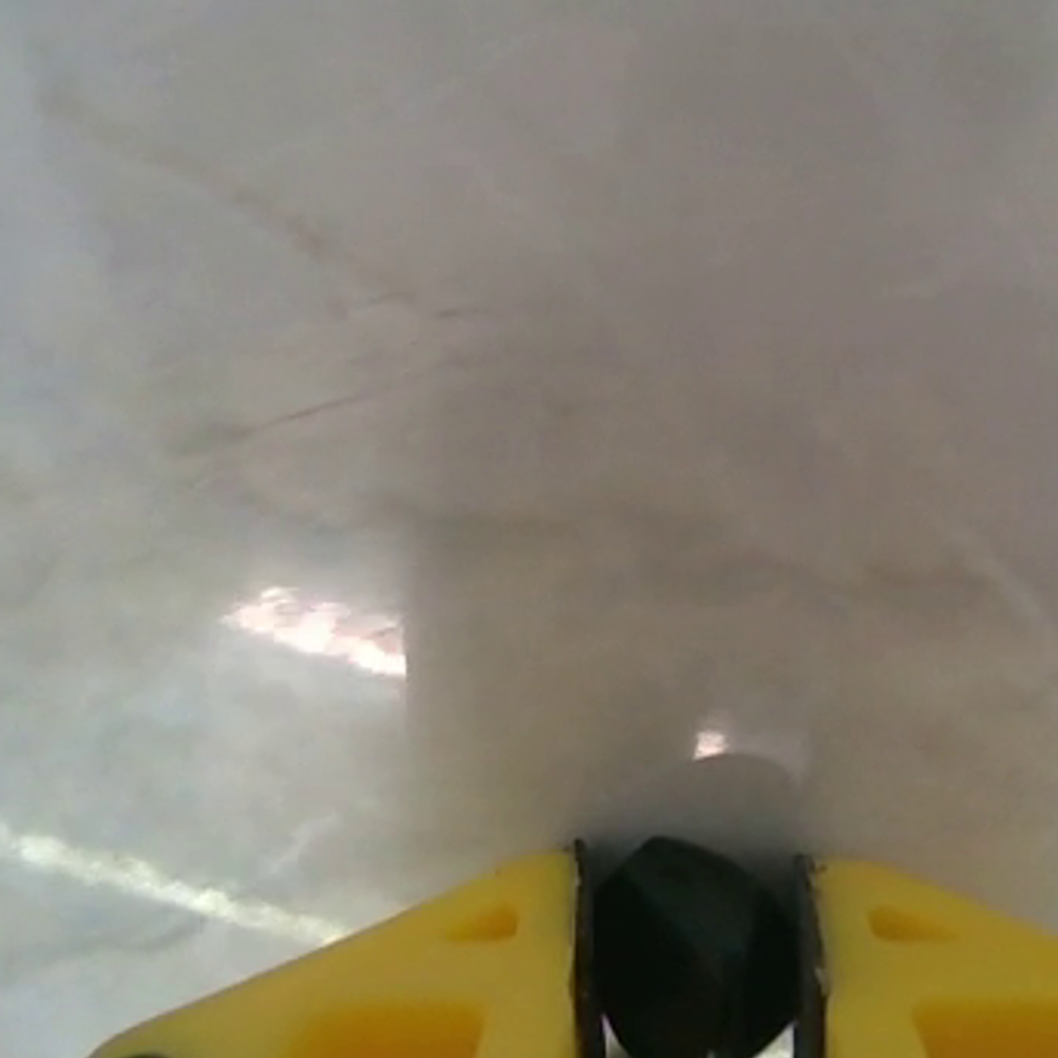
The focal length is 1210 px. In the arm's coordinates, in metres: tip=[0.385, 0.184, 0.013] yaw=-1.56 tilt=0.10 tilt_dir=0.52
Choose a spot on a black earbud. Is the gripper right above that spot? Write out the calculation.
Black earbud: pixel (687, 954)
Where the gripper would land: (696, 927)
Error right in the picture ≈ 0.000 m
Error up in the picture ≈ 0.002 m
Picture right, in the arm's axes = (cos(yaw), sin(yaw)) = (cos(-1.56), sin(-1.56)) = (0.011, -1.000)
Picture up, in the arm's axes = (-sin(yaw), cos(yaw)) = (1.000, 0.011)
Move = error right × picture right + error up × picture up = 0.000 × (0.011, -1.000) + 0.002 × (1.000, 0.011) = (0.002, 0.000) m
Goal = tip + move = (0.385, 0.184) + (0.002, 0.000) = (0.387, 0.184) m
Length of the move = √(0.002² + 0.000²) = 0.002 m
Lined up (within 0.02 m)? 0.002 < 0.02, so yes
